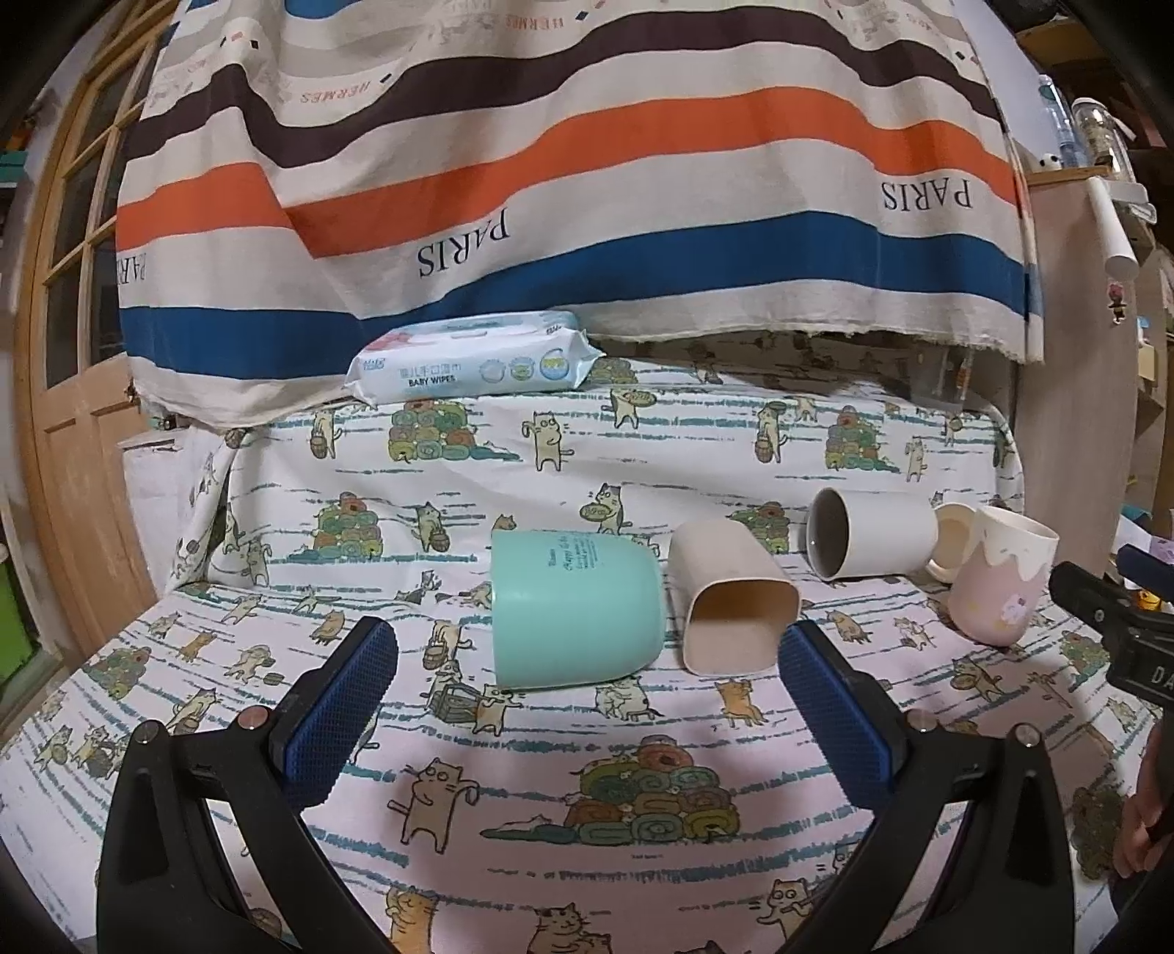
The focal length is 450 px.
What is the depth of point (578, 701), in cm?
23.4
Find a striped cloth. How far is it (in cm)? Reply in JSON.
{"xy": [340, 173], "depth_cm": 29.7}
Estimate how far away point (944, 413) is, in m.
0.390
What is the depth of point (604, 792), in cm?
17.2
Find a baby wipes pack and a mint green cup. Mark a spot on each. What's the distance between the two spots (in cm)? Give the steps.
Baby wipes pack: pixel (519, 352), depth ≈ 34.6 cm
Mint green cup: pixel (577, 601), depth ≈ 21.4 cm
Difference across the image ≈ 17.0 cm
Depth difference = 34.6 - 21.4 = 13.2 cm
Distance = √(difference across the image² + depth difference²) = √(17.0² + 13.2²) = 21.5 cm
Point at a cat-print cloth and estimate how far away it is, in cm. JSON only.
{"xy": [666, 809], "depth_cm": 16.1}
